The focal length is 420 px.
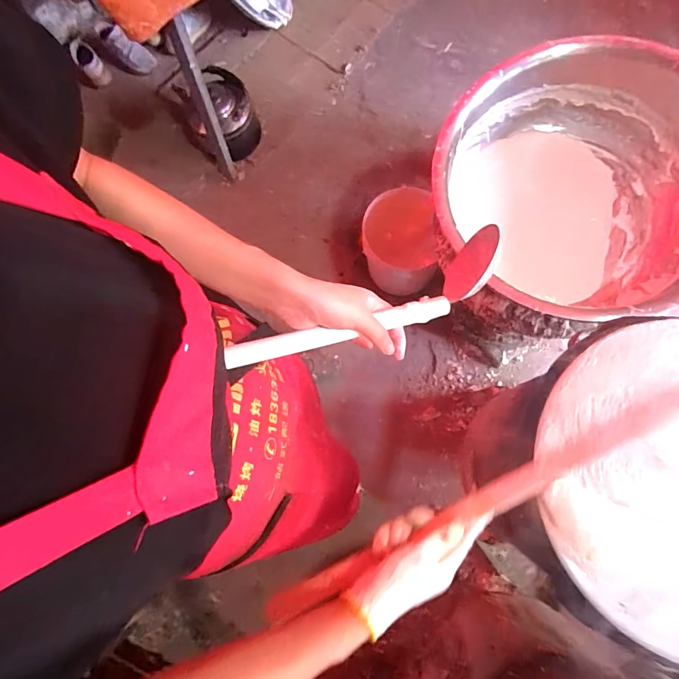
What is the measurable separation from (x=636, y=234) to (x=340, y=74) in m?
1.261

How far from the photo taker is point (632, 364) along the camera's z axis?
48.6cm

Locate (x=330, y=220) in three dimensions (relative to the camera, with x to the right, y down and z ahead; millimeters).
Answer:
(-22, -417, 1468)

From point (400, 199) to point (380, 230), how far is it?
10.5 cm

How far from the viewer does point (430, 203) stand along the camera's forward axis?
1194mm

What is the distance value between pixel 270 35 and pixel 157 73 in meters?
0.475

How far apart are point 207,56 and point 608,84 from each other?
148.4cm

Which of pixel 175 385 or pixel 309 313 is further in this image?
pixel 309 313

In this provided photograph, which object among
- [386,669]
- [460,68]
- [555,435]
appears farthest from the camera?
[460,68]

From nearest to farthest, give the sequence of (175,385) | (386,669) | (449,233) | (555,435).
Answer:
(175,385), (555,435), (449,233), (386,669)

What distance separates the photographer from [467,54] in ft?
5.051

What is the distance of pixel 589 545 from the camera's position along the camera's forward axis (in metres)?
0.436

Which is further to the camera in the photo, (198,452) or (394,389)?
(394,389)

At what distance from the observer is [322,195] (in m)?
1.507

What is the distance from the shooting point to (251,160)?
1.574 m

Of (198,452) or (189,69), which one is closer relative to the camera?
(198,452)

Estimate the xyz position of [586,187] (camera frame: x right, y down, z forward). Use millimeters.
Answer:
(511, -312, 822)

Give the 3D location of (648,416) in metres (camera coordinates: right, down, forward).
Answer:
(0.361, 0.090, 0.460)

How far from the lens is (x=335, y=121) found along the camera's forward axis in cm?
158.2

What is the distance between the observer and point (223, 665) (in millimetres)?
363

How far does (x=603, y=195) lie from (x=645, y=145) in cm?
12.5

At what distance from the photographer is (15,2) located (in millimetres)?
1375

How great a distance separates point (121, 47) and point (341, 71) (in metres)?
0.847
